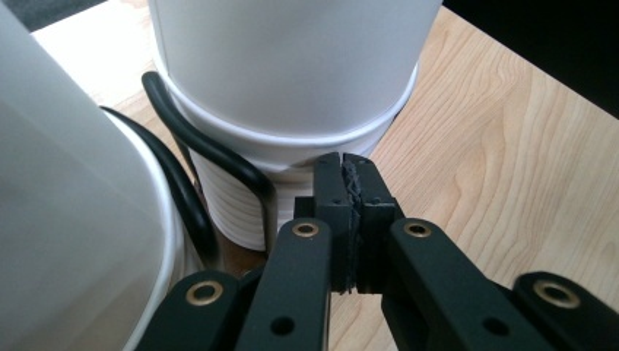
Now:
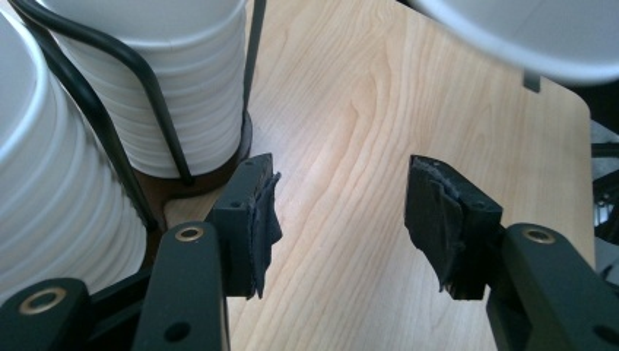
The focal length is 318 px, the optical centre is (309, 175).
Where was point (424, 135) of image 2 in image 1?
[536, 232]
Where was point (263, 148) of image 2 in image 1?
hidden
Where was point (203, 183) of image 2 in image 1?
hidden
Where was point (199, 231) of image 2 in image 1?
on the gripper
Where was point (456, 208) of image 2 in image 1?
on the gripper
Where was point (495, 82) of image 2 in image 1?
out of view
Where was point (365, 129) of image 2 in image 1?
[467, 213]
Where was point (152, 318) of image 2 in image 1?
on the gripper
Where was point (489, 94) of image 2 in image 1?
out of view
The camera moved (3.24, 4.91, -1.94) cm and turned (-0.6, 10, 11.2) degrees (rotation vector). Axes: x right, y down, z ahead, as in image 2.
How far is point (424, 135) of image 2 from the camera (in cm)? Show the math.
Same point in image 1: (536, 232)
Lens distortion: small
With the camera's turn undone = (536, 232) rotated by (0.6, -10, -11.2) degrees = (466, 188)
Shift in y = 188 - 135 = 53 px
Pixels from centre = 188 - 175 = 13 px
Depth = (focal length * move down - pixels from centre * move ahead) / shift = (318 * 4.91 - 13 * (-1.94)) / 53 = (1561.38 - (-25.22)) / 53 = 1586.6 / 53 = 29.9 cm
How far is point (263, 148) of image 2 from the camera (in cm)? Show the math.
Same point in image 1: hidden, so can't triangulate
Estimated depth ≈ 25.7 cm
